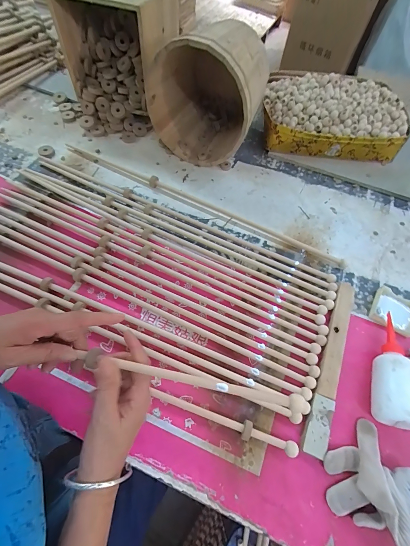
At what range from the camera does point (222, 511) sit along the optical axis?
31.3 centimetres

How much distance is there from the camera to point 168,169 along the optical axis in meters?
0.62

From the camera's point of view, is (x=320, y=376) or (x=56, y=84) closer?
(x=320, y=376)

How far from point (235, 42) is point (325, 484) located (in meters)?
0.77

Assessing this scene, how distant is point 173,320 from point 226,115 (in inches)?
22.50

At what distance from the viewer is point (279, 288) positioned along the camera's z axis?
464 millimetres

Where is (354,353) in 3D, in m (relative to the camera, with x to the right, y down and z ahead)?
(0.255, 0.138, 0.418)

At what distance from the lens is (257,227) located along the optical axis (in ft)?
1.78

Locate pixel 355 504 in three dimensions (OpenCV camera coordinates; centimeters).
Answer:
(19.7, 30.3, 31.4)

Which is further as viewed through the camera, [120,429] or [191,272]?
[191,272]

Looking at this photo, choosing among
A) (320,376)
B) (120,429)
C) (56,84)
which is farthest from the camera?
(56,84)

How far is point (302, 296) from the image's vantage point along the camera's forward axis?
46.0 cm

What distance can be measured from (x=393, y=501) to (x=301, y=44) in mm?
2208

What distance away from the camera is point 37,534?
0.692 ft

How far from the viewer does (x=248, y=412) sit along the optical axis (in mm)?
370

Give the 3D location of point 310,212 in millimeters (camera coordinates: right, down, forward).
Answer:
(242, -136, 572)

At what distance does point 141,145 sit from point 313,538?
81.2 cm

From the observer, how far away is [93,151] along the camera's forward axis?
2.085ft

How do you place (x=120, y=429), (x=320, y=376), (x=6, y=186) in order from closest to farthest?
(x=120, y=429) → (x=320, y=376) → (x=6, y=186)

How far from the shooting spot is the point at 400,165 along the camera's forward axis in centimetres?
64.7

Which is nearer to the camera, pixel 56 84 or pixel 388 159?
pixel 388 159

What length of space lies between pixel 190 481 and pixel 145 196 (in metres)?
0.53

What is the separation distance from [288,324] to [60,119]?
2.535 ft
